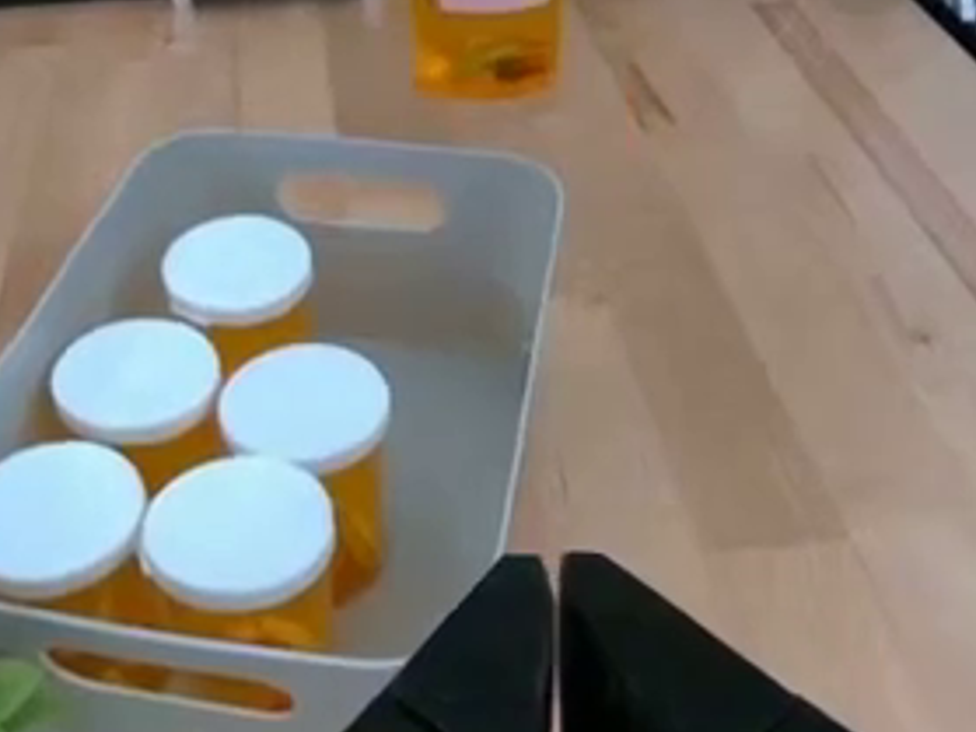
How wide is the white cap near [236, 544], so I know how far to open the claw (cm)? 4.1 cm
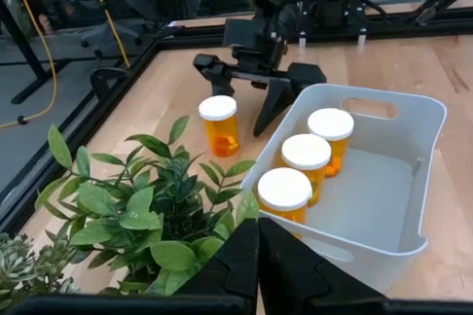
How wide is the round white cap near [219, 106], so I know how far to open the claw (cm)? 4.3 cm
